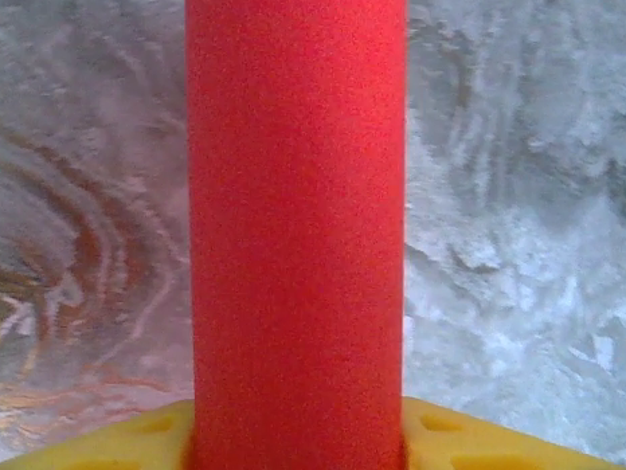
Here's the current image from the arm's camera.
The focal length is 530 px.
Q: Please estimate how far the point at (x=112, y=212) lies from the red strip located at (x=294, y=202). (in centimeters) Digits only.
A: 8.8
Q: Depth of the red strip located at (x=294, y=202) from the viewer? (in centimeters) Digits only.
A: 5.9
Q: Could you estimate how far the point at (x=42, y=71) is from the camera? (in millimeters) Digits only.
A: 117
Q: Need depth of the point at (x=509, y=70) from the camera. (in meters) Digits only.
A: 0.237
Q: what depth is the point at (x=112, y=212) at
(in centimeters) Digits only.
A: 13.2
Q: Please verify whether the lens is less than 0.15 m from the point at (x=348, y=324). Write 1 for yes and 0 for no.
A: 1
